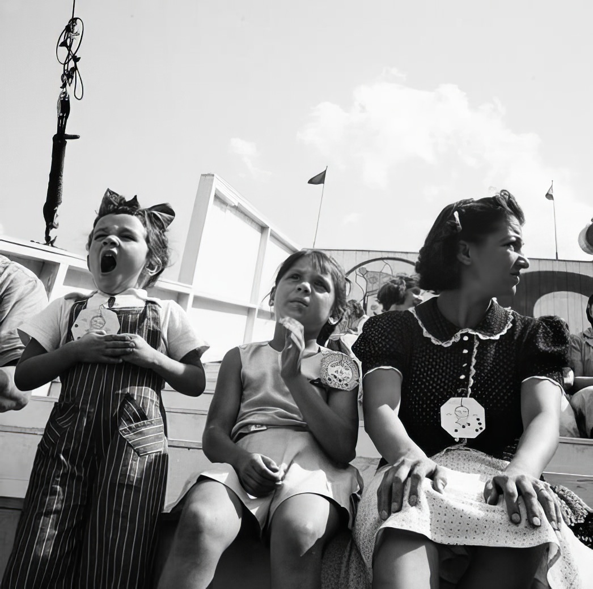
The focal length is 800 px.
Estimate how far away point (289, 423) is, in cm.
165.2
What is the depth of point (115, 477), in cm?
154.0
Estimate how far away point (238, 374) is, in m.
1.75
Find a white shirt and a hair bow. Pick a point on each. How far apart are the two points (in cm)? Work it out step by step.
White shirt: at (130, 297), depth ≈ 179.4 cm
Hair bow: at (134, 205), depth ≈ 188.9 cm
Gap in the image plane ≈ 21.6 cm
Depth gap = 188.9 - 179.4 = 9.5 cm
Total distance = sqrt(gap in the image plane^2 + depth gap^2) = sqrt(21.6^2 + 9.5^2) = 23.6 cm
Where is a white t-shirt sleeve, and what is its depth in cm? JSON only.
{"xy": [179, 332], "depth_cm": 179.7}
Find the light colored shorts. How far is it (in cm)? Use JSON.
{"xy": [296, 476], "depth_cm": 152.3}
